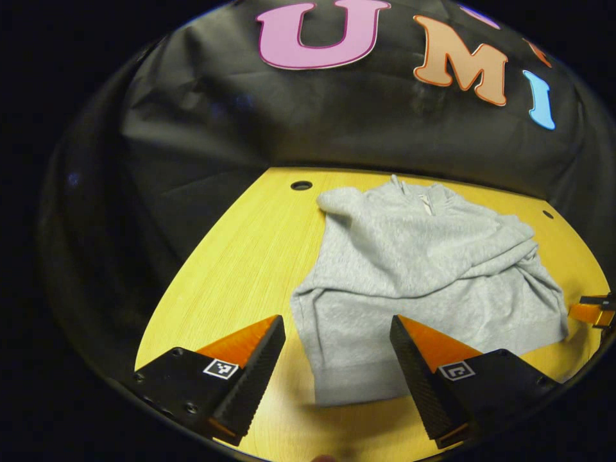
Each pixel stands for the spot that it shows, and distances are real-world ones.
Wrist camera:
point column 314, row 379 to point column 181, row 276 dist: 25.8 cm
point column 390, row 135 range from camera: 43.0 cm
point column 181, row 276 depth (from camera): 28.1 cm
